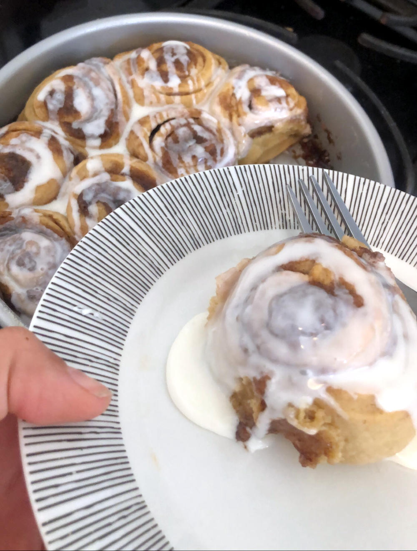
Could you tell me how long the cinnamon roll at (172, 73) is in the real world? Report lengths in centimetres. Roughly is fine. Write numbers in words.
Six centimetres
